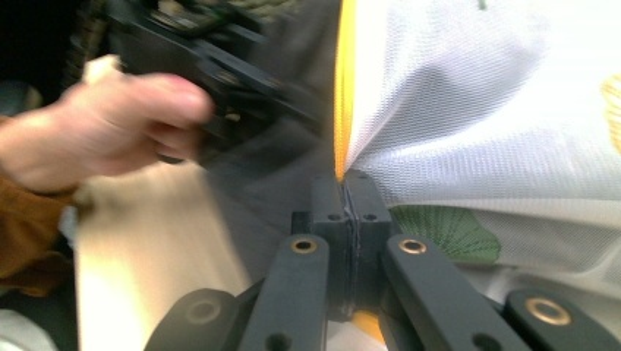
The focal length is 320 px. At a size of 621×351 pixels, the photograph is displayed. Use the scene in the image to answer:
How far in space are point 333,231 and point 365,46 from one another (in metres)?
0.072

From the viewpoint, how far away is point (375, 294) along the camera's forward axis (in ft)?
0.271

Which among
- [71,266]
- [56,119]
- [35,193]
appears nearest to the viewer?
[56,119]

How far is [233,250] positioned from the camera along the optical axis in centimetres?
22.4

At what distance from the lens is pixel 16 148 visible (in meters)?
0.195

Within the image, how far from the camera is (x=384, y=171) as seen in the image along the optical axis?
11.5 centimetres

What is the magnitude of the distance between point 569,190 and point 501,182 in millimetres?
18

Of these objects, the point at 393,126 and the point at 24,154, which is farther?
the point at 24,154

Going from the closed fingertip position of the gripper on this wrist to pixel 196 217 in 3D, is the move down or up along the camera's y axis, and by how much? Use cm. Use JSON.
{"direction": "down", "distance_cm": 2.4}

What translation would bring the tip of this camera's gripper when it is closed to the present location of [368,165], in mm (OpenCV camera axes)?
(13, -12, 8)

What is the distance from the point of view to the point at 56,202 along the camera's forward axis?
8.92 inches

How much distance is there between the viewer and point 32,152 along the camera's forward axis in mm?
194

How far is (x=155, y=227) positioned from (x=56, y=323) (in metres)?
0.137

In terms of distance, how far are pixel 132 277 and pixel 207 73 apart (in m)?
0.164

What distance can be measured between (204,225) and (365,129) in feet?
0.569

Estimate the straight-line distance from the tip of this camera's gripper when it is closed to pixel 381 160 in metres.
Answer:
0.023

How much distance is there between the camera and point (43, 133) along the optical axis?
0.185 metres

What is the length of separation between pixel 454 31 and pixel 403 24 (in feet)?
0.059

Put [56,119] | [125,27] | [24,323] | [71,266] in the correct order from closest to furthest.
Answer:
[125,27]
[56,119]
[24,323]
[71,266]

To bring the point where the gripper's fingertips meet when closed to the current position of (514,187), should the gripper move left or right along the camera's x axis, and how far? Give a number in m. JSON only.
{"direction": "right", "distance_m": 0.056}

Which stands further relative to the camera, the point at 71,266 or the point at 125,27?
the point at 71,266

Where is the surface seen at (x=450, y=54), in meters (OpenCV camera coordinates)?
(0.049, -0.042, 0.109)

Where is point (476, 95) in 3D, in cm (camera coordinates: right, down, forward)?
(5.8, -2.8, 10.9)

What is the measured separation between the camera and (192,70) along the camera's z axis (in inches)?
5.77

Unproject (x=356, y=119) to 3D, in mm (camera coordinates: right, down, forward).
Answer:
(17, -20, 112)

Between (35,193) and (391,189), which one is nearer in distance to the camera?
(391,189)

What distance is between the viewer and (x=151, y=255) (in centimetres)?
23.3
